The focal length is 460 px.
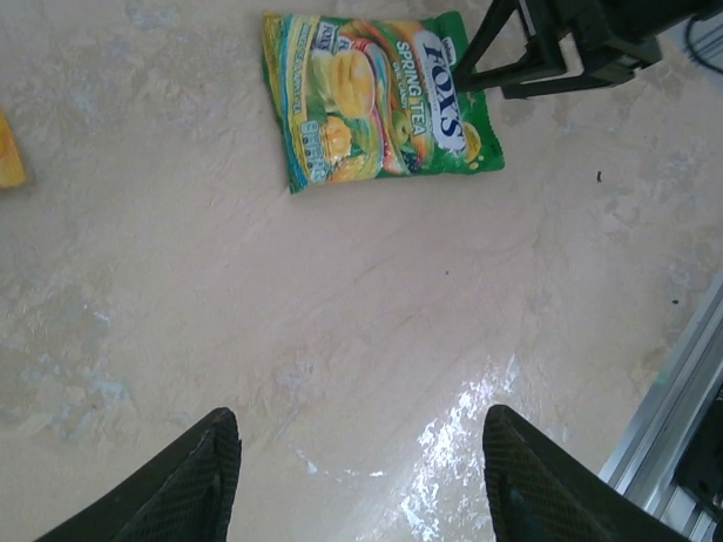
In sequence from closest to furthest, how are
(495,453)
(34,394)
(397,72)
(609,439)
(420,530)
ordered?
(495,453)
(34,394)
(420,530)
(397,72)
(609,439)

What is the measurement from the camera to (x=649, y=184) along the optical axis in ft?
1.368

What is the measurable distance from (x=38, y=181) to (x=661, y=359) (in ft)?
1.592

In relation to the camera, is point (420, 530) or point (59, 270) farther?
point (420, 530)

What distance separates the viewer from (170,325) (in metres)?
0.284

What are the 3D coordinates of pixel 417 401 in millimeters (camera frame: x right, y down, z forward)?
(39, 92, 321)

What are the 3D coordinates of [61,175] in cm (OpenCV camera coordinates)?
(-18.8, -6.0, 28.1)

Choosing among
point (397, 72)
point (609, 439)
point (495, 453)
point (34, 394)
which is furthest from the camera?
point (609, 439)

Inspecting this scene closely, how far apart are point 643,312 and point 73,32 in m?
0.482

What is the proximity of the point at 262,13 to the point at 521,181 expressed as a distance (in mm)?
241

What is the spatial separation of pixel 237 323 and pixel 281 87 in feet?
0.532

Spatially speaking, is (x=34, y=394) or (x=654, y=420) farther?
(x=654, y=420)

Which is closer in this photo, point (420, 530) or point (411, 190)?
point (420, 530)

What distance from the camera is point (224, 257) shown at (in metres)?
0.301

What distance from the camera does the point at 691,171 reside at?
434 millimetres

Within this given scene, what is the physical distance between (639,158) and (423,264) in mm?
243

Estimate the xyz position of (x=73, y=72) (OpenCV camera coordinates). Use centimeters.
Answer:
(-18.9, -13.0, 29.3)

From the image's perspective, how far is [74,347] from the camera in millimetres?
267

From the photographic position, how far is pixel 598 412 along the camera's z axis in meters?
0.361

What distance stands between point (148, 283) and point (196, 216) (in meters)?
0.053

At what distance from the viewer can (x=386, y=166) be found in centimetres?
32.1

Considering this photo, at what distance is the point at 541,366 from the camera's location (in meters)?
0.353

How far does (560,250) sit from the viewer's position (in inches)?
14.82
